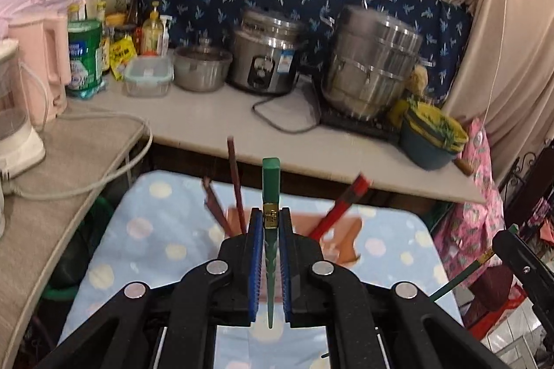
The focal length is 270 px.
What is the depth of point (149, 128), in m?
0.54
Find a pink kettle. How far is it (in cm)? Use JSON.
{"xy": [46, 63], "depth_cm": 40.6}
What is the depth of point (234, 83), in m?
0.86
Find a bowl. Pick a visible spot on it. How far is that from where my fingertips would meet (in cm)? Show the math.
Where the fingertips would meet: at (270, 215), depth ≈ 13.1 cm
Bowl: at (202, 67), depth ≈ 74.8 cm
Ahead = object depth - fingertip depth = 74.8 - 13.1 = 61.7 cm
Right of the fingertips ≈ -19.9 cm
Down from the fingertips ≈ -26.2 cm
Straight-line distance = √(ahead² + right² + down²) = √(61.7² + (-19.9)² + (-26.2)²) = 69.9 cm
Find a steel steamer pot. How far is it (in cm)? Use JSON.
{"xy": [370, 63], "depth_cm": 68.9}
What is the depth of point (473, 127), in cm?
94.8
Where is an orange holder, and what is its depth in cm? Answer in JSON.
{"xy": [340, 238], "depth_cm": 37.7}
